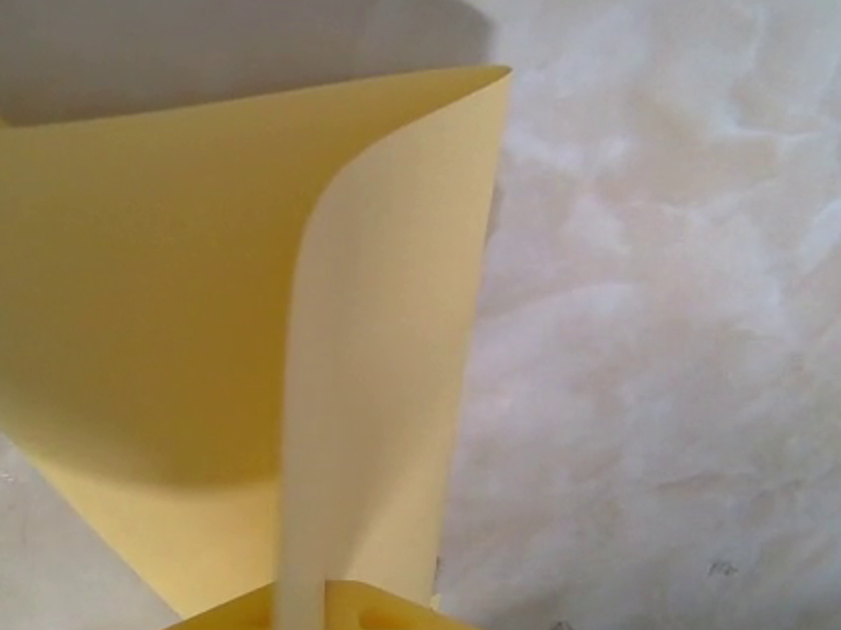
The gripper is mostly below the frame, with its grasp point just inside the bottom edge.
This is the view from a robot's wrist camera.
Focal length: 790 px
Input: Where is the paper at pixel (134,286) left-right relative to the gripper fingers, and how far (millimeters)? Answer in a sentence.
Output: Compared with the fingertips, the paper at pixel (134,286) sits off to the side by 22 mm to the left.
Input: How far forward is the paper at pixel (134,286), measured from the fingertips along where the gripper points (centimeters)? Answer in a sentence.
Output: Looking down the gripper's axis, the fingertips are behind the paper at pixel (134,286) by 1.3 cm.
